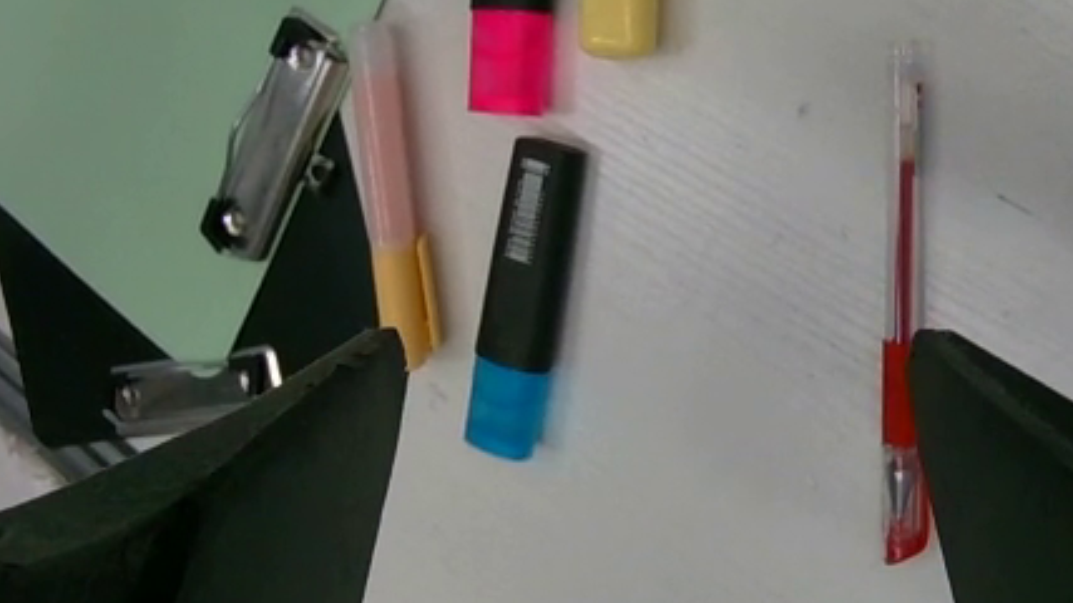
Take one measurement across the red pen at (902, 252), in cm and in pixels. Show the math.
Physical span: about 14.4 cm
Opposite edges: (899, 48), (907, 558)
Apparent span = sqrt((907 - 899)^2 + (558 - 48)^2) = 510 px
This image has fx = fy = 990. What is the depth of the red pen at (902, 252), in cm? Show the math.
Distance from the camera = focal length * physical span / apparent span = 990 * 14.4 / 510 = 28.0 cm
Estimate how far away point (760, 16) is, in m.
0.283
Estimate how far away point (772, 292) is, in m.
0.293
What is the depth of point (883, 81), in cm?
27.1
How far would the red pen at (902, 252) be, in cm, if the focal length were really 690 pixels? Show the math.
Distance from the camera = focal length * physical span / apparent span = 690 * 14.4 / 510 = 19.5 cm
